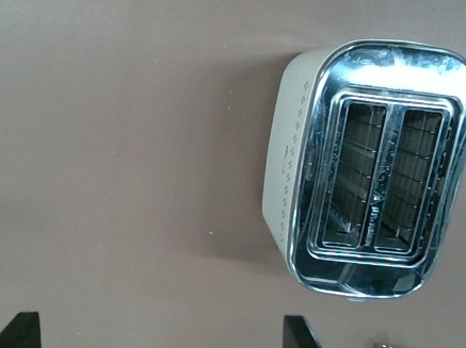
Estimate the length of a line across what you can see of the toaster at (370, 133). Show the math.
Actual size ≈ 24.5 cm
Edge pixels: (344, 294), (386, 40)
Apparent size = √((386 − 344)² + (294 − 40)²) = 257 px
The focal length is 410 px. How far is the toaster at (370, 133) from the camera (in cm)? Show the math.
Depth = focal length × actual size / apparent size = 410 × 24.5 / 257 = 39.1 cm
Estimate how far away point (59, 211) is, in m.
0.580
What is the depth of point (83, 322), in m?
0.619
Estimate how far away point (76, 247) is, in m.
0.592
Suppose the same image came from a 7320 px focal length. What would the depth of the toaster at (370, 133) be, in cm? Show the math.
Depth = focal length × actual size / apparent size = 7320 × 24.5 / 257 = 697.8 cm
